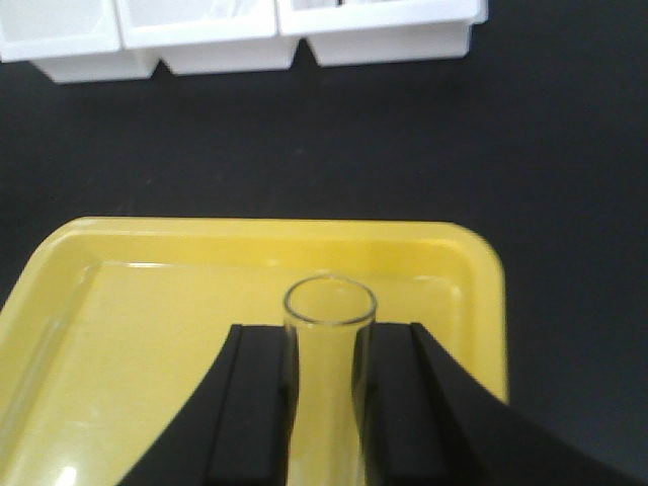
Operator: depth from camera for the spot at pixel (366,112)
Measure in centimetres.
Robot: Somewhere near 41.2 centimetres.
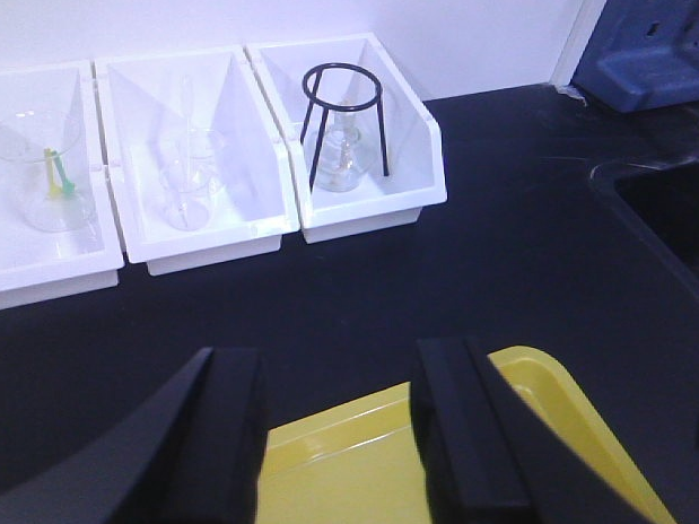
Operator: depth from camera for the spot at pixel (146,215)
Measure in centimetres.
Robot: Somewhere near 58.4 centimetres.
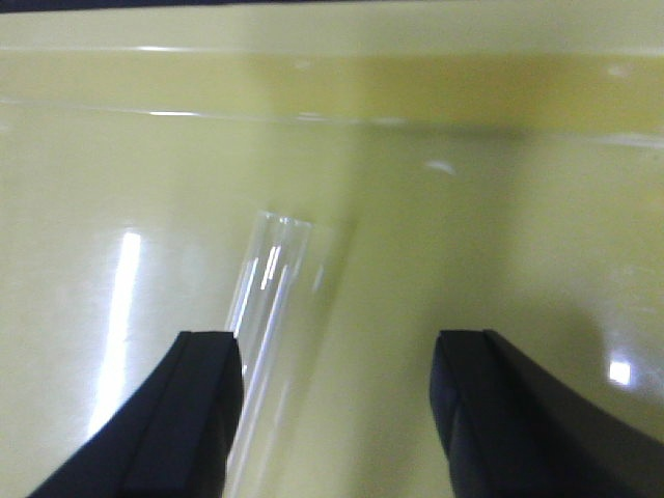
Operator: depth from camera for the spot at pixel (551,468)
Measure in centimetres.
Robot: Somewhere near 6.8 centimetres.
